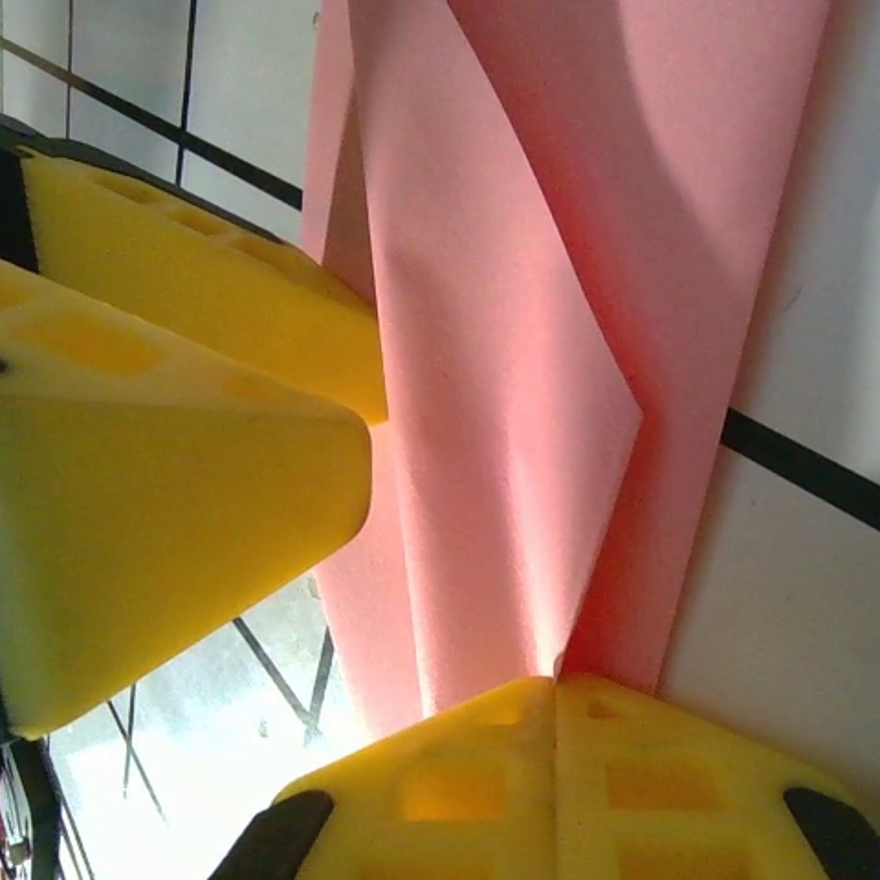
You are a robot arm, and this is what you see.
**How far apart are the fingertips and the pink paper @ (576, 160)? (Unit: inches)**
2.7

